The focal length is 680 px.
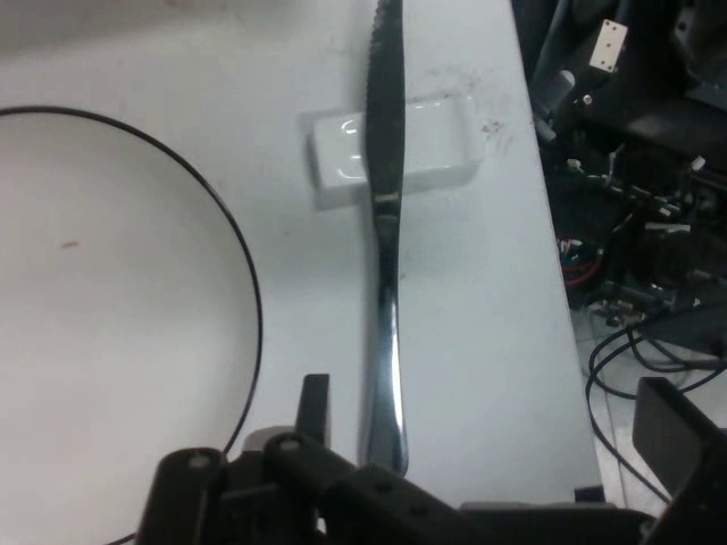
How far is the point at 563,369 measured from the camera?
303 millimetres

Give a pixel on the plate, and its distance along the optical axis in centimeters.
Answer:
(114, 317), 29.3 centimeters

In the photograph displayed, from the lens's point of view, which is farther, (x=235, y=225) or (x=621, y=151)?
(x=621, y=151)

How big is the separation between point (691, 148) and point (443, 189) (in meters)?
0.424

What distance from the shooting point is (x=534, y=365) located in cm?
30.3

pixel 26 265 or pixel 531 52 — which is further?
pixel 531 52

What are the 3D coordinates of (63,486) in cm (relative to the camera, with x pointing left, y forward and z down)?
(12.6, 29.1, 9.0)

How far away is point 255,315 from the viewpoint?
0.295m

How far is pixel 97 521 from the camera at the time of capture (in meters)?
0.291

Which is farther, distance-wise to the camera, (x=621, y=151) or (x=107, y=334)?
(x=621, y=151)

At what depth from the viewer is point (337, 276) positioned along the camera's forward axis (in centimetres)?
30.0

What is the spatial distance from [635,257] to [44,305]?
523mm

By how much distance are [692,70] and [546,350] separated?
406 mm

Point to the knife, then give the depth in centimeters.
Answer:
(383,227), 28.9 centimeters

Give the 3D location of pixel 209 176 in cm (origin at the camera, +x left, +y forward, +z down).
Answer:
(6.7, 30.0, -4.2)

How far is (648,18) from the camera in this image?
591 mm

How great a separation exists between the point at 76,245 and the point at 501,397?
19.4 centimetres

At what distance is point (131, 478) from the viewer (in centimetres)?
29.2

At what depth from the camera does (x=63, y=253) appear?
0.293 m
